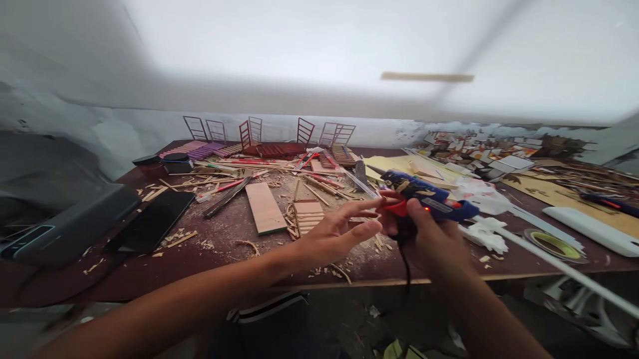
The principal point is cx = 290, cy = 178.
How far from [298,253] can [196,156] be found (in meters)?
0.487

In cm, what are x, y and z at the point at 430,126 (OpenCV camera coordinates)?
(60.1, -29.7, 69.6)

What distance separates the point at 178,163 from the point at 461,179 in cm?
81.2

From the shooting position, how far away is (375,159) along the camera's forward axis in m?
0.584

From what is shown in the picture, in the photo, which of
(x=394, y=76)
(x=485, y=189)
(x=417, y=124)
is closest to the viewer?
(x=485, y=189)

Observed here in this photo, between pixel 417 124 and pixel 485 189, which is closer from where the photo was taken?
pixel 485 189

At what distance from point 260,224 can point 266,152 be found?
31.4cm

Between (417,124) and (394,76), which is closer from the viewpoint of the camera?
(394,76)

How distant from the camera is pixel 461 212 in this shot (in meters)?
0.173

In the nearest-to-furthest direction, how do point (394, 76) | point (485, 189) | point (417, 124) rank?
1. point (485, 189)
2. point (394, 76)
3. point (417, 124)

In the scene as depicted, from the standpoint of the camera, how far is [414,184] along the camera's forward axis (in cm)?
18.5

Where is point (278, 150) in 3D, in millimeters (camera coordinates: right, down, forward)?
(-39, -122, 536)

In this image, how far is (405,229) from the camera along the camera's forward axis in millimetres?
215

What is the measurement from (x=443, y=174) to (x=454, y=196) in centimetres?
16.1

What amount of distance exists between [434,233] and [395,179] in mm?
85

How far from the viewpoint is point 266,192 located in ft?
1.262

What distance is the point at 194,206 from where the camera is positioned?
1.142ft

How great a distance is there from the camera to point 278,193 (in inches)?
16.01

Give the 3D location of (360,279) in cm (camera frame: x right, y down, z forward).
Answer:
(11.0, 21.2, 25.6)

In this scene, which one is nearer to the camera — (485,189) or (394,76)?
(485,189)

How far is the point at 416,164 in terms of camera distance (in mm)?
595

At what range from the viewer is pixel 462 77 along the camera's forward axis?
50.9 cm

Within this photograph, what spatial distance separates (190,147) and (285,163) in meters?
0.336
